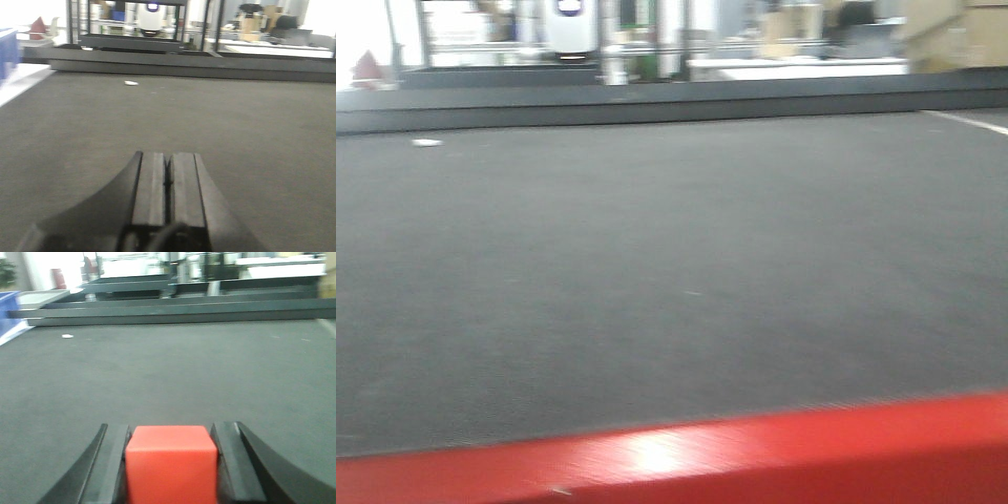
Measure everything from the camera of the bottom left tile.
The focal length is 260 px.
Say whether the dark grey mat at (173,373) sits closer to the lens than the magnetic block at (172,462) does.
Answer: No
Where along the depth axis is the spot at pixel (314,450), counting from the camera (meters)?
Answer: Around 0.438 meters.
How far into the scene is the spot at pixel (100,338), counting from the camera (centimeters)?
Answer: About 101.2 centimeters from the camera.
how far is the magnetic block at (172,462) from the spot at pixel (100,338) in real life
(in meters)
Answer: 0.964 meters or so.
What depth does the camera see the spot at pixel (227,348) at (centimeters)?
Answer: Maybe 82.8 centimeters.
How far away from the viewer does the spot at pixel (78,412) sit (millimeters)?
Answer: The depth is 597 millimeters.
